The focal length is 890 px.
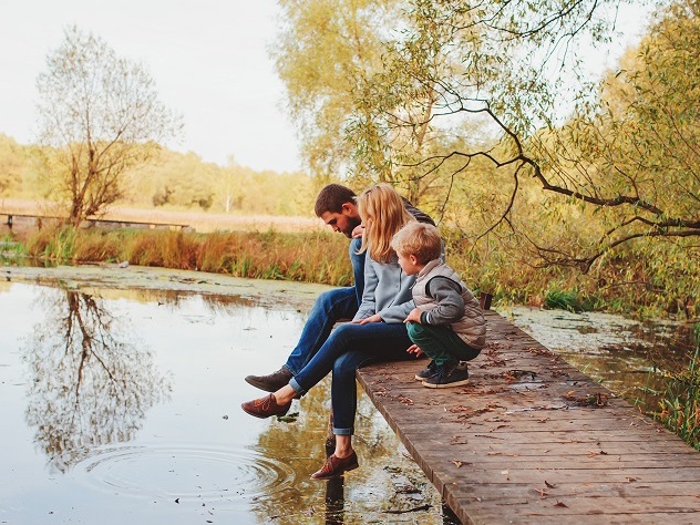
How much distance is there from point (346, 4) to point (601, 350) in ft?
45.1

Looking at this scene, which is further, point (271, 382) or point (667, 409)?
point (667, 409)

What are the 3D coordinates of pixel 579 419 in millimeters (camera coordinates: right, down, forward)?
(1012, 690, 3870)

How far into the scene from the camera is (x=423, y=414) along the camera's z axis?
3839 mm

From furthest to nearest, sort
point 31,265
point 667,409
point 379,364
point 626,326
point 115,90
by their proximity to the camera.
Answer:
point 115,90 > point 31,265 > point 626,326 > point 667,409 > point 379,364

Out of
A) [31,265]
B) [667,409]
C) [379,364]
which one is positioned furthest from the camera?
[31,265]

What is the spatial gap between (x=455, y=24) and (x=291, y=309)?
4.76 m

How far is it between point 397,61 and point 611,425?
3803mm

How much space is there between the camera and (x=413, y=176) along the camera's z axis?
23.4 ft

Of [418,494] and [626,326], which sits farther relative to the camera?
[626,326]

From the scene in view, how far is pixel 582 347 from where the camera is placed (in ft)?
27.5

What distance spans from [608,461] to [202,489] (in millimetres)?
2075

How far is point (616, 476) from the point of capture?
297 centimetres

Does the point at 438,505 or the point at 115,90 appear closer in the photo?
the point at 438,505

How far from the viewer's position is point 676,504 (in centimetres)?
267

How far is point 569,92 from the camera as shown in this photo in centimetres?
664

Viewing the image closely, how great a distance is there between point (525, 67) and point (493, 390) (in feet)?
10.8

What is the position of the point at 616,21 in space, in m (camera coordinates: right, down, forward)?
(2.12, -1.91, 6.97)

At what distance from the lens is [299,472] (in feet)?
15.4

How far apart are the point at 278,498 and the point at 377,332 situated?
995 mm

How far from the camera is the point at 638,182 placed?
6.56 meters

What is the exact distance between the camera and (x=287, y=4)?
20738 mm

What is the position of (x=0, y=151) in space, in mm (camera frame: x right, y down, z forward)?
(-18695, -5961, 48211)
